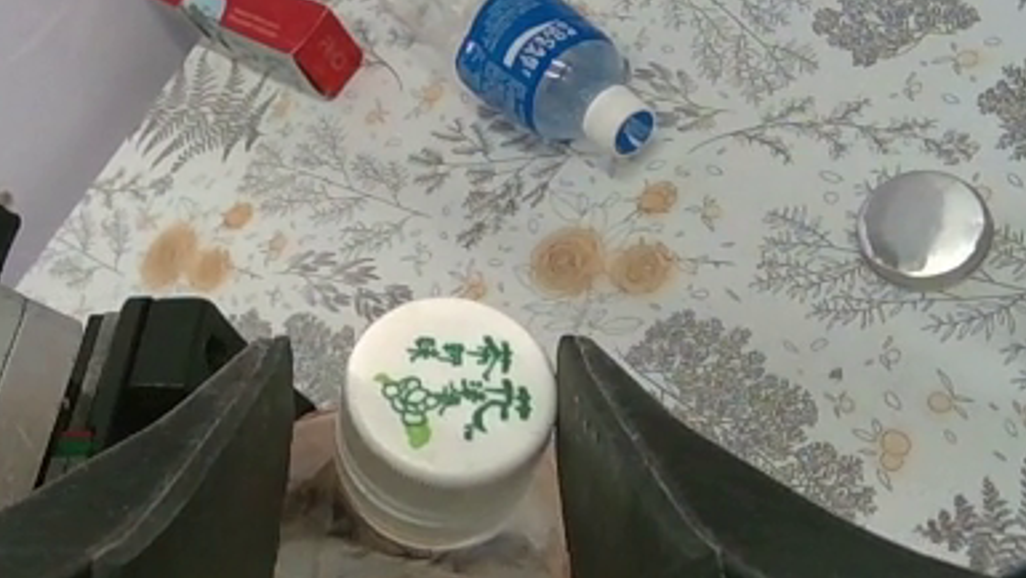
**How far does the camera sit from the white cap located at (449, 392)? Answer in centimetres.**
About 14.1 cm.

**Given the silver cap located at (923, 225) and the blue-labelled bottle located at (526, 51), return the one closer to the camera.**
The silver cap.

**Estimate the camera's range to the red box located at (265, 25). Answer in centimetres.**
About 66.8 cm.

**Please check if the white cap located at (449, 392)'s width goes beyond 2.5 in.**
Nope.

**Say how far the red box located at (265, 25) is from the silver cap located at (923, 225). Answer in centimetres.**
About 40.7 cm.

